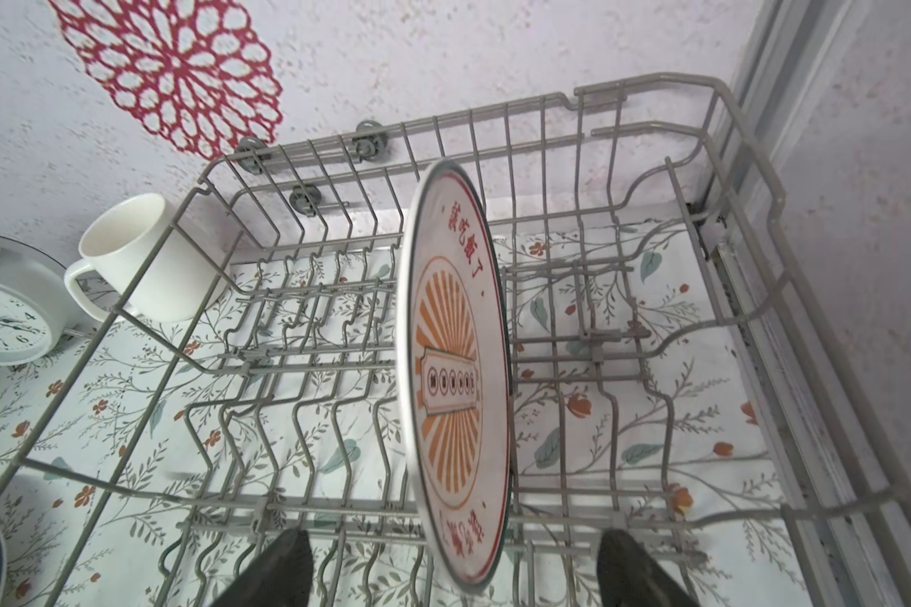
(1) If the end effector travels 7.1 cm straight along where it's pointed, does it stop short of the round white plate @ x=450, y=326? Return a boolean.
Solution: true
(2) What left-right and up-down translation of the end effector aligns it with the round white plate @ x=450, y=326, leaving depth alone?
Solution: left 0 cm and up 1 cm
